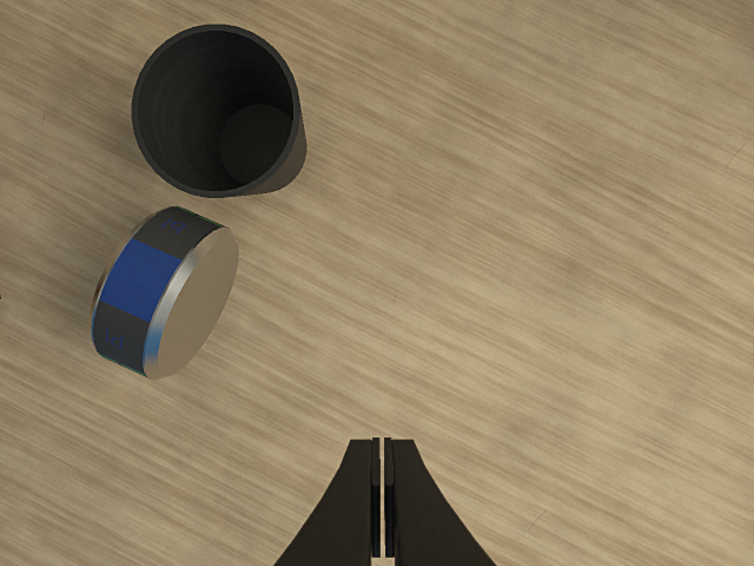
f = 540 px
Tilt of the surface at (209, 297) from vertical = 0°
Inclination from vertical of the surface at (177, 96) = 9°
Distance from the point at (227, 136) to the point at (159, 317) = 13 cm
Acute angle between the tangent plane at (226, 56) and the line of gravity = 9°
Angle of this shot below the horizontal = 86°
